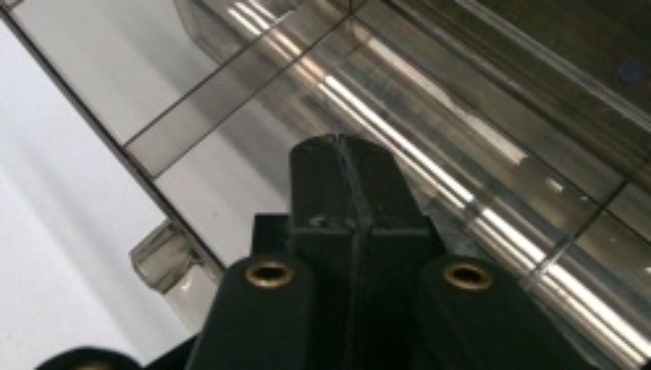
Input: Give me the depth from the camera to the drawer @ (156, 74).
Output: 22.6 cm
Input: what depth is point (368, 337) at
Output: 7.8 cm
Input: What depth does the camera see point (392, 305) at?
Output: 7.8 cm
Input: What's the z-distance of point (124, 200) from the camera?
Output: 20.6 cm
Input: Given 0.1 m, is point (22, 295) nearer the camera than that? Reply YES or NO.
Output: NO
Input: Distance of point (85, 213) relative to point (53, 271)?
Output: 2.3 cm
